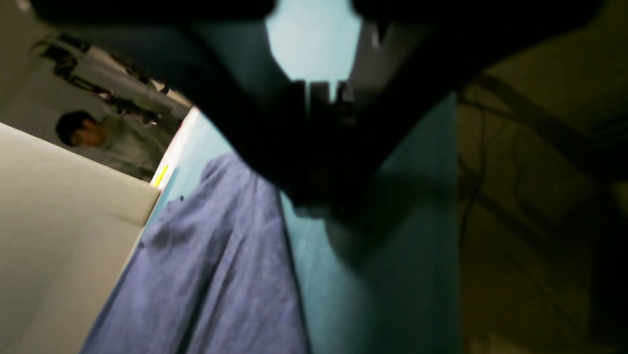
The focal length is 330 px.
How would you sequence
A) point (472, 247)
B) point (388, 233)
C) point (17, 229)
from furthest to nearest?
point (472, 247), point (17, 229), point (388, 233)

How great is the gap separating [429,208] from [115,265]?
2.596 ft

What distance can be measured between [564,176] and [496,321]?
0.37 metres

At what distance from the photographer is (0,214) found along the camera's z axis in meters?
0.64

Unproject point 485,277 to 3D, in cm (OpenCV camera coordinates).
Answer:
(42.4, 24.7, 83.3)

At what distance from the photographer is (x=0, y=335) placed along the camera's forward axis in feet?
1.96

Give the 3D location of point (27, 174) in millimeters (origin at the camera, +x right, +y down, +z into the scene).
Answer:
(-581, -5, 673)

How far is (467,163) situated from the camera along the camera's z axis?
1.02 meters

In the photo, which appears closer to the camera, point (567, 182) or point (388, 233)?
point (388, 233)

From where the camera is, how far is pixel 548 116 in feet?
2.88

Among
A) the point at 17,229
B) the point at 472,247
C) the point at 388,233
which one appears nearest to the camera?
the point at 388,233

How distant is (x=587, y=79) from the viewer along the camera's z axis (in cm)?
83.1

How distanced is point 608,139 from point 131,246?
3.578 ft

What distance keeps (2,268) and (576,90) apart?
132.8 centimetres

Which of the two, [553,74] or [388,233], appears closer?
[388,233]

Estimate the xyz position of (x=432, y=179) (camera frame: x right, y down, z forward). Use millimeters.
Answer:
(43, 1, 120)

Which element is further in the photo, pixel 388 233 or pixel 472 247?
pixel 472 247

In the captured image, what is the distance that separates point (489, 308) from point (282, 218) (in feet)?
2.67

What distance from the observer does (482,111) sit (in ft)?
3.47

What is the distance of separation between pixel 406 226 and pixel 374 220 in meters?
0.01

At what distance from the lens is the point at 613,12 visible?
2.769ft

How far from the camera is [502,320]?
76.4 cm

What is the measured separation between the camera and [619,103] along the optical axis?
0.74 metres
